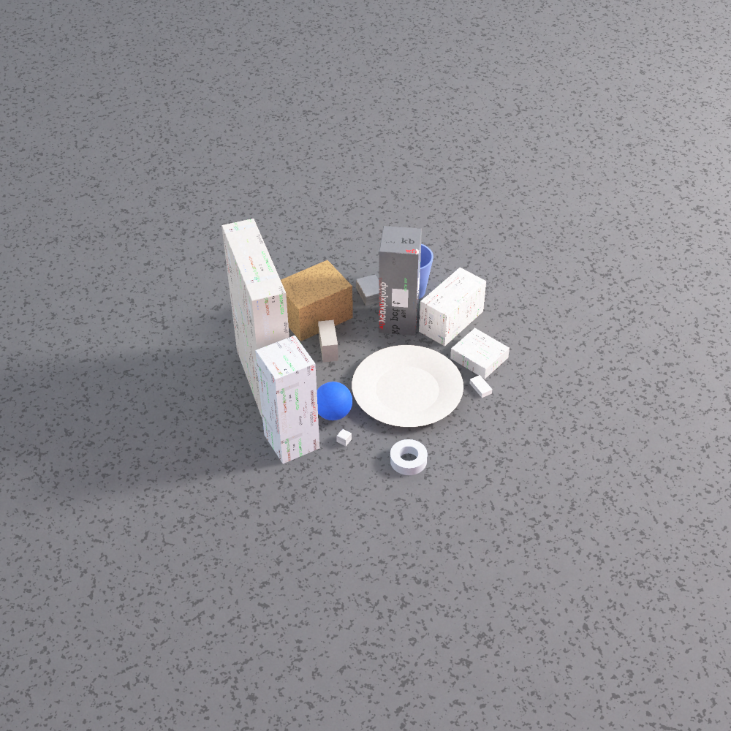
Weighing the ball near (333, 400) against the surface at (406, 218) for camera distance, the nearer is the ball near (333, 400).
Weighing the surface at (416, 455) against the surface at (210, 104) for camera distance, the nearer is the surface at (416, 455).
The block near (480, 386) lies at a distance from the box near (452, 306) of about 0.16m.
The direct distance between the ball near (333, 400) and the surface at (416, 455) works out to 0.17m.
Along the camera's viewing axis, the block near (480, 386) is 1.99m out.
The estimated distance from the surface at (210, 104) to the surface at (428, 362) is 0.97m.
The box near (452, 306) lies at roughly 2.04m from the camera.
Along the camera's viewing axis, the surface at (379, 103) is 2.63m out.
